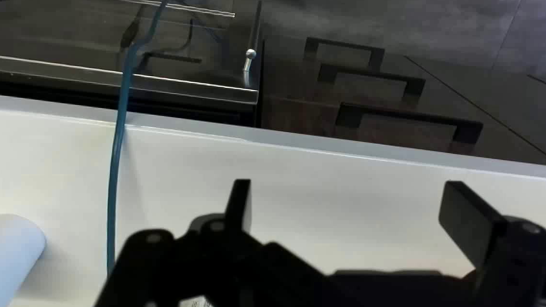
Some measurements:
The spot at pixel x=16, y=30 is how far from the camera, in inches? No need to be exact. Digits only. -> 59
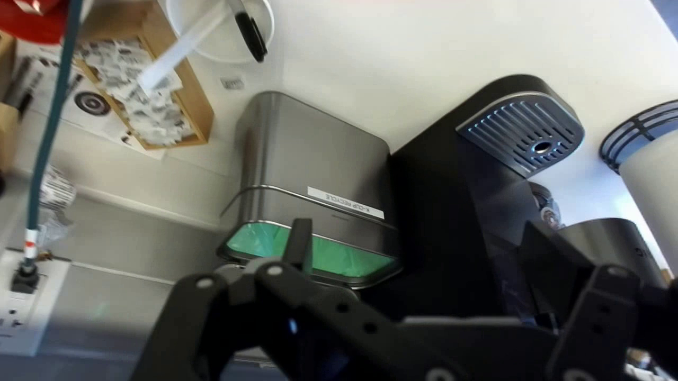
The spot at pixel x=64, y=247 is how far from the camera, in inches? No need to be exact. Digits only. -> 20
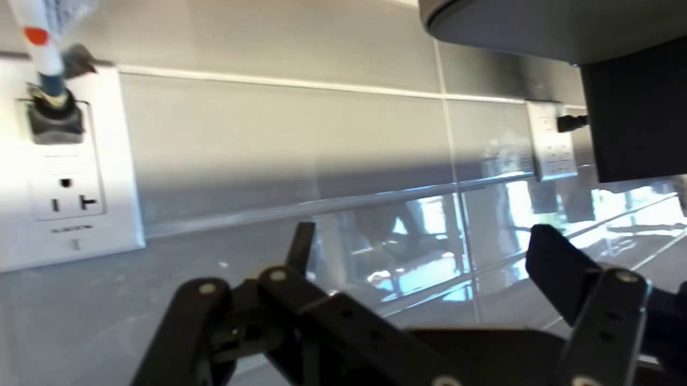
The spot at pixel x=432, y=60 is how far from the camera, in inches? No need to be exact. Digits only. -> 17
